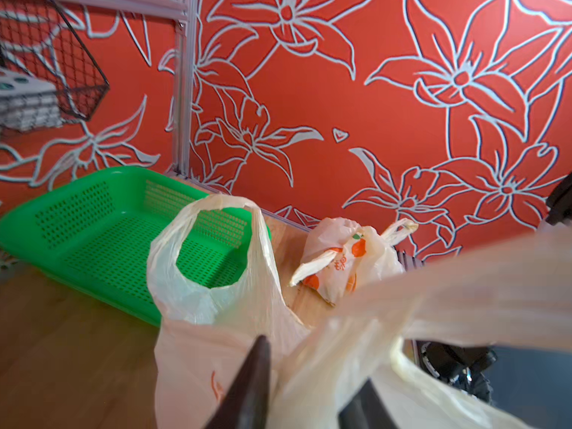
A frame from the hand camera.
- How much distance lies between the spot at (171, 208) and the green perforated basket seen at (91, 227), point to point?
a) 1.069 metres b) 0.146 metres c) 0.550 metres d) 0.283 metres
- b) 0.146 metres
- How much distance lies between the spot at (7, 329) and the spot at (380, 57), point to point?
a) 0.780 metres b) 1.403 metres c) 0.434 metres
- a) 0.780 metres
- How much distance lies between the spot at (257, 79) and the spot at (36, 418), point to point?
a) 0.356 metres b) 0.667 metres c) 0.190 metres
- b) 0.667 metres
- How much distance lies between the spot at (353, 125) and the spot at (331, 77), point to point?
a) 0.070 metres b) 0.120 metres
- b) 0.120 metres
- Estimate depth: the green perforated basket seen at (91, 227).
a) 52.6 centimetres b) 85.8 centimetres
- a) 52.6 centimetres
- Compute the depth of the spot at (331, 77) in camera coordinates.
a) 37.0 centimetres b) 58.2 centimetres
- b) 58.2 centimetres
